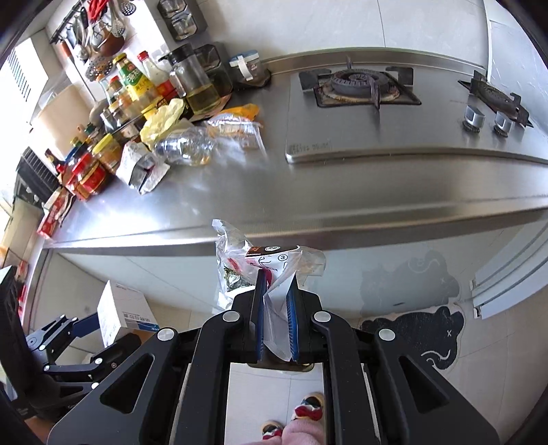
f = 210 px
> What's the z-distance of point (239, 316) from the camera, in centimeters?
7.6
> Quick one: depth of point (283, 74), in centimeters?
51.1
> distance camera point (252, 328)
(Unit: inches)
2.9
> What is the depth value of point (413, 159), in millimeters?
207
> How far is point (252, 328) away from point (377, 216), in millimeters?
160
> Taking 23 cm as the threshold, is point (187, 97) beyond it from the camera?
Yes.
